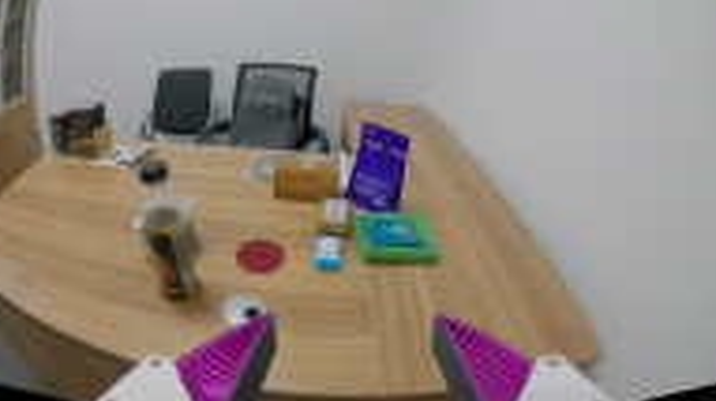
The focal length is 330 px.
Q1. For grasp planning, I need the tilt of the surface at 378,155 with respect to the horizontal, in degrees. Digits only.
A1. 80

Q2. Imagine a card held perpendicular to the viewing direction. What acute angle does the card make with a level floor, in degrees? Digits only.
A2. 59

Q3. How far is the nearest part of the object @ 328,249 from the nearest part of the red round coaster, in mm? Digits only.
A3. 59

